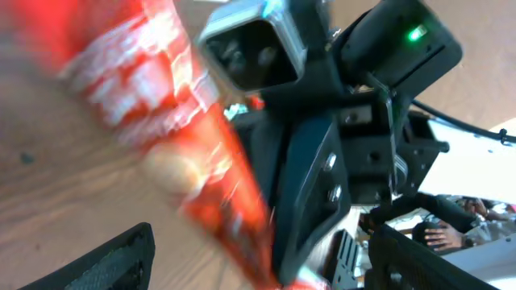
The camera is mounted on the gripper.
Q: wrist cam: the red plastic snack packet at (168, 121) above or below the jaws' center line, how far
Options: down 4.8 cm | up 4.8 cm
A: up 4.8 cm
Q: Which side would I find the red plastic snack packet at (168, 121) on relative to my fingers, left or right?
Options: right | left
A: left
Q: depth of the red plastic snack packet at (168, 121)
Options: 6.7 cm | 3.5 cm
A: 6.7 cm
